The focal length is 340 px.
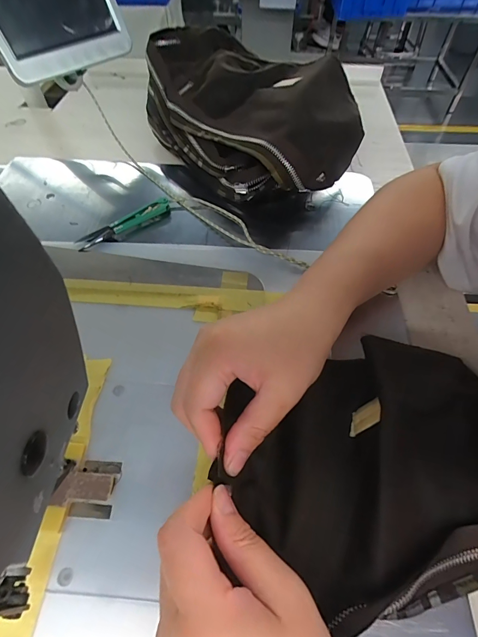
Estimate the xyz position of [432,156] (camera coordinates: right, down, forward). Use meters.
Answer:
(0.512, -0.428, 0.902)

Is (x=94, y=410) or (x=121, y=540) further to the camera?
(x=94, y=410)

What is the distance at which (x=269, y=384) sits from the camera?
19.5 cm

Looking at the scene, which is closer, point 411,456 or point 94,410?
point 411,456

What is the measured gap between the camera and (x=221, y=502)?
17.5 cm

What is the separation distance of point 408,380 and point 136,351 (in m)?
0.209

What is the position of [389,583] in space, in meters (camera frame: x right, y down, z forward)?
(0.082, 0.145, 0.187)

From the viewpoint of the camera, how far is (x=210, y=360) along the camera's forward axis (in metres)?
0.186

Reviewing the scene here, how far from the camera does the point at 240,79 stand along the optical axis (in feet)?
1.338

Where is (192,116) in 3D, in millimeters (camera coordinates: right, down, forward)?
(-53, -230, 388)

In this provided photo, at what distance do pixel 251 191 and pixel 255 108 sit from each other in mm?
104

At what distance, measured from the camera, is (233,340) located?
18.8 centimetres

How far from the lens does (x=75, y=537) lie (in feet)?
0.704

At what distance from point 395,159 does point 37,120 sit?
0.562 m

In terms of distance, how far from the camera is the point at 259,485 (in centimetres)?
20.5

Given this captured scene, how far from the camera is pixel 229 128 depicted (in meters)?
0.370

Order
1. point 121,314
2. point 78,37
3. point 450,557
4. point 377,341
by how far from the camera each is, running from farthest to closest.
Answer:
point 78,37
point 121,314
point 377,341
point 450,557

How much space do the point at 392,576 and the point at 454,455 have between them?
3.42 inches

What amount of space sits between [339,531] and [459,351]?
0.187 meters

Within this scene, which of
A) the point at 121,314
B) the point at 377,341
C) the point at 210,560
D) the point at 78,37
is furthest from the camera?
the point at 78,37

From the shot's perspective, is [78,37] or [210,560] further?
[78,37]

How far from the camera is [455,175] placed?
282 millimetres

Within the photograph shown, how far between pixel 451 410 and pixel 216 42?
0.496m
